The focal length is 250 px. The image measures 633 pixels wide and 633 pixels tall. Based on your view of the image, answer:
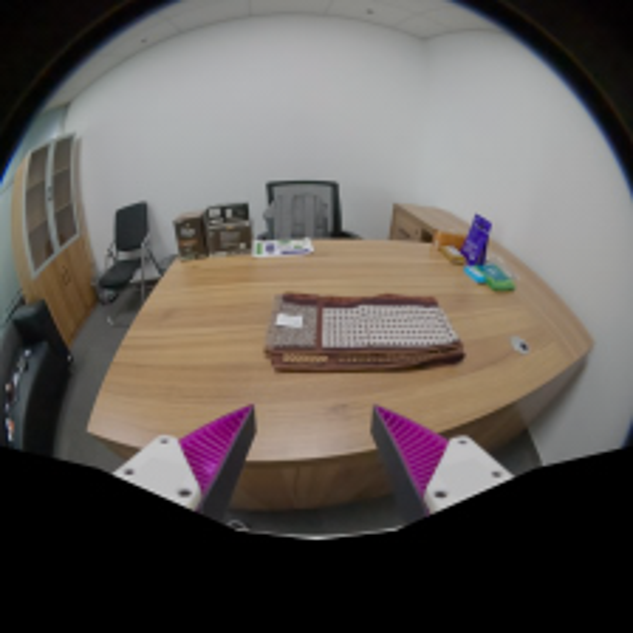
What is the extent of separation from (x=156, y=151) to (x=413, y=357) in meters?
2.143

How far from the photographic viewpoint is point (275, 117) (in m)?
1.344

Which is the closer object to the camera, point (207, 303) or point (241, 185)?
point (207, 303)

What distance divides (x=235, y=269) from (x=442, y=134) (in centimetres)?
189.5

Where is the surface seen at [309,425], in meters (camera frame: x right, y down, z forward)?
(-0.011, 0.154, 0.324)

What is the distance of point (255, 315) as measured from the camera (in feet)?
1.677

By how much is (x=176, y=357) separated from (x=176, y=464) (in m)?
0.388

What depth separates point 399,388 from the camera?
376 millimetres

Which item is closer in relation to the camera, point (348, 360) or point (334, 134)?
point (348, 360)

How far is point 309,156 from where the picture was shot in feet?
5.217

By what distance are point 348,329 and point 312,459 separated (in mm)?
250

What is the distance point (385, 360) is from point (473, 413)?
18.7cm

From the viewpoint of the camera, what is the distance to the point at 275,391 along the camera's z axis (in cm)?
36.8

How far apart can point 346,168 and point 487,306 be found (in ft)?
5.235

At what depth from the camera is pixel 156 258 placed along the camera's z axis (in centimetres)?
180.4

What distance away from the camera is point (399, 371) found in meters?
0.404

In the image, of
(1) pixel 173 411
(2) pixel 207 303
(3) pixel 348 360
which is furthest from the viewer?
(2) pixel 207 303

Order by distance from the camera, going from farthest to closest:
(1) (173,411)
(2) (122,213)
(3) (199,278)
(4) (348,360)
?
(2) (122,213)
(3) (199,278)
(4) (348,360)
(1) (173,411)

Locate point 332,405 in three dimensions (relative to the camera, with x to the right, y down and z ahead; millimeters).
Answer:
(22, 134, 351)

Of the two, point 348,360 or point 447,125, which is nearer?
point 348,360

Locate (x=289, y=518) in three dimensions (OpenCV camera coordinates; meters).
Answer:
(-0.106, 0.788, 0.706)

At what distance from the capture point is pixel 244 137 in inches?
55.16

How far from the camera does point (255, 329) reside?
476 millimetres
